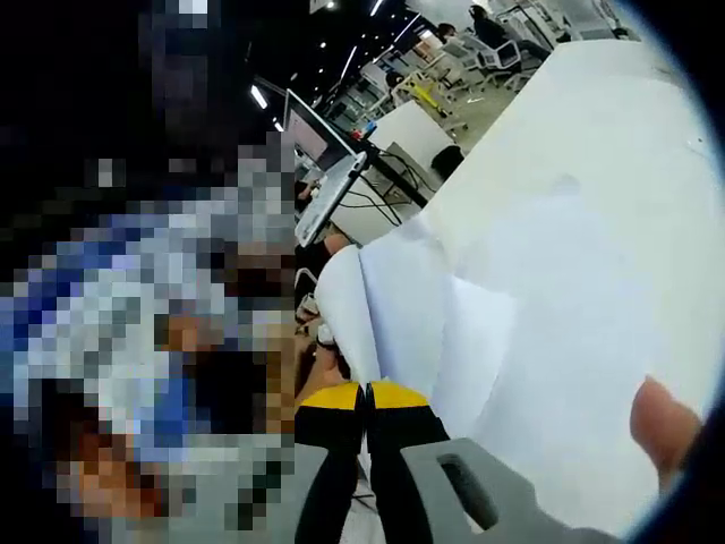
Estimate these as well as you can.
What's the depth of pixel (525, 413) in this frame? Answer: 15.3 centimeters.
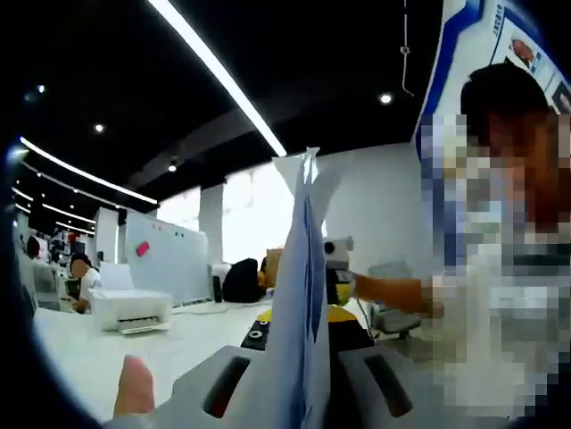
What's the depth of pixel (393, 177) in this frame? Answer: 242.9 centimeters.
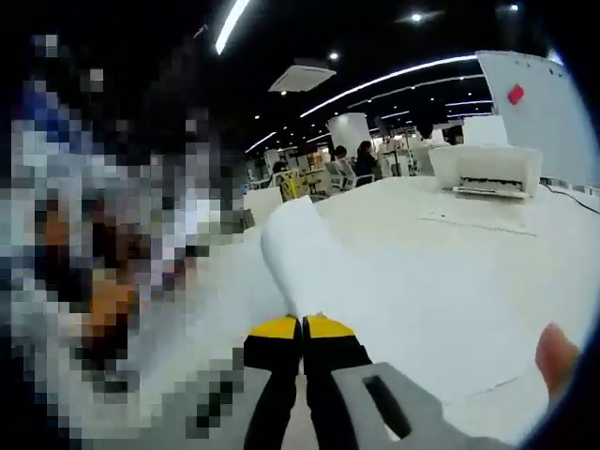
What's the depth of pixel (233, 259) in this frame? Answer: 41.5 centimeters.
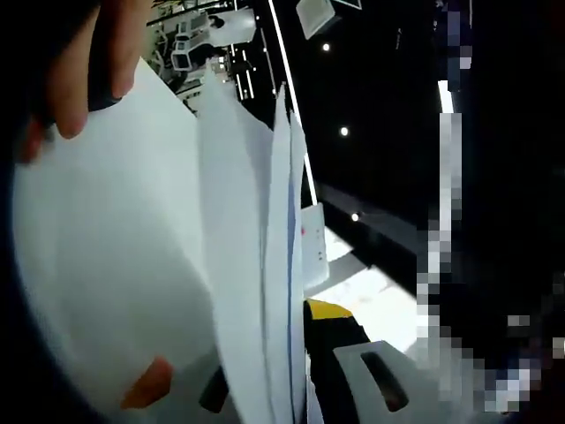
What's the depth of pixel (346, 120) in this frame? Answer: 290.3 centimeters.
